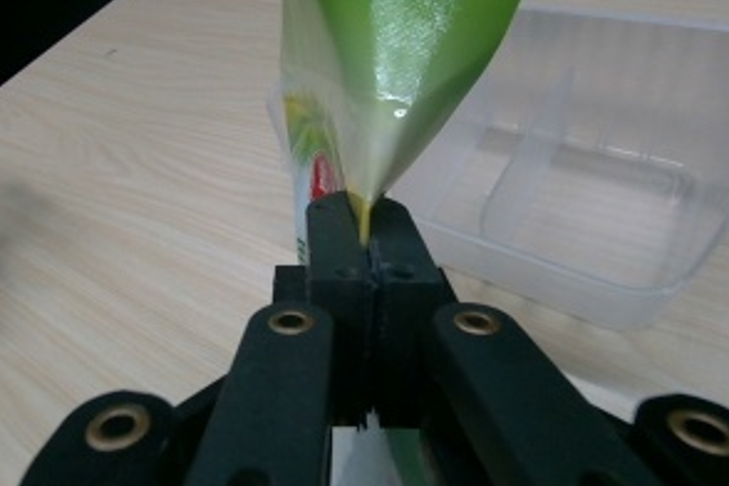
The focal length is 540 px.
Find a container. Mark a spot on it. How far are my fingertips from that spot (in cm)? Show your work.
Where the fingertips would meet: at (346, 234), depth: about 11.2 cm
Container: at (574, 187), depth: about 33.6 cm
Forward = object depth - fingertip depth = 33.6 - 11.2 = 22.4 cm
Right of the fingertips: about 16.0 cm
Down from the fingertips: about -1.6 cm
Distance = sqrt(forward^2 + right^2 + down^2) = sqrt(22.4^2 + 16.0^2 + (-1.6)^2) = 27.6 cm
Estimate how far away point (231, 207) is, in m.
0.402
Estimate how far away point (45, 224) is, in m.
0.445
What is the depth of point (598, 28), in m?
0.301
